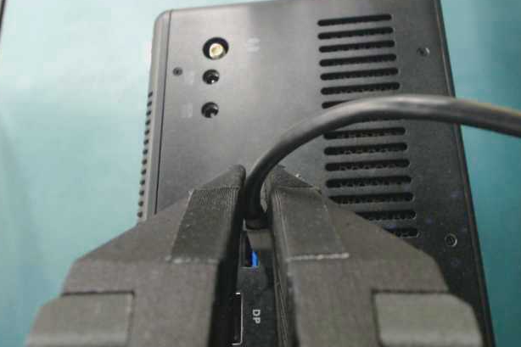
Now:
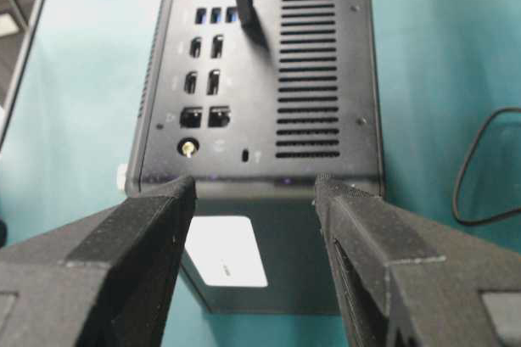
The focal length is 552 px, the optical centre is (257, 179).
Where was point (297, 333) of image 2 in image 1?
out of view
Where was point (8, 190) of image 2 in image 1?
out of view
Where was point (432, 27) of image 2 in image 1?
[492, 63]
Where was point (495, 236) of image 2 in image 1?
out of view
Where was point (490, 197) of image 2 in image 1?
out of view
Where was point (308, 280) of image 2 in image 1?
out of view
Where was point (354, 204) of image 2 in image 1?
on the gripper
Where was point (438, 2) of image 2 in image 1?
[498, 25]
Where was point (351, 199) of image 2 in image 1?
on the gripper
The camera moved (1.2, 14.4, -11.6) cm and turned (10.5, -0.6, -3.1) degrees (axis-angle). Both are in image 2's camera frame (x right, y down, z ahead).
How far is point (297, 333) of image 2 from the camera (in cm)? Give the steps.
Match in image 1: out of view, so can't triangulate
Depth ≈ 39.6 cm
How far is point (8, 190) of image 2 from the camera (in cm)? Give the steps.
Match in image 1: out of view, so can't triangulate
Depth ≈ 48.1 cm
